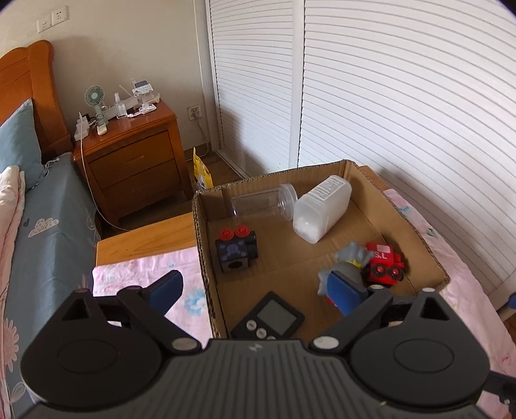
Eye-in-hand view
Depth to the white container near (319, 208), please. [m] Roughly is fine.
0.29 meters
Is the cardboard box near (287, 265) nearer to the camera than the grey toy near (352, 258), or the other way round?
the grey toy
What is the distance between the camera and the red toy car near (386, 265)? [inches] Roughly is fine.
10 inches
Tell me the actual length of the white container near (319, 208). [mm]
102 millimeters
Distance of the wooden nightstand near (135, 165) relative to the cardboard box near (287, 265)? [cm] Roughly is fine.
90 centimeters
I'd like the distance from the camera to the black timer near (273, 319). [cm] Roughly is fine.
24 centimeters
